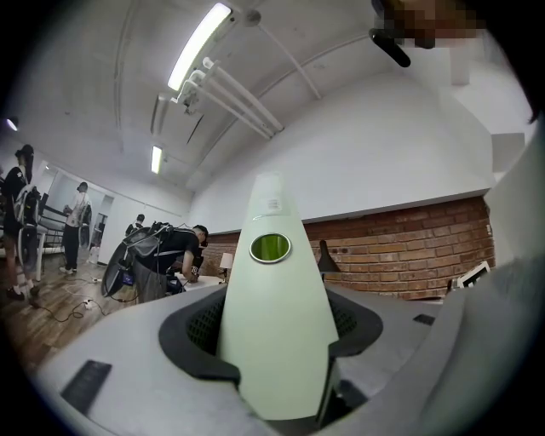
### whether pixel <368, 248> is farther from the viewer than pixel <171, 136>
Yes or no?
No

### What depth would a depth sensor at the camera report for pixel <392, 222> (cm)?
65.7 cm

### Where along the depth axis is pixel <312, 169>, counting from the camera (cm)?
104.9 cm

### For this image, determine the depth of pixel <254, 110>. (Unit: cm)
149.0 cm

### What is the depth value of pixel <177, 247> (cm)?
95.2 cm

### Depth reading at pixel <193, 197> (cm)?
419.8 cm

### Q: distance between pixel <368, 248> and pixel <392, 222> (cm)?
23.1 cm

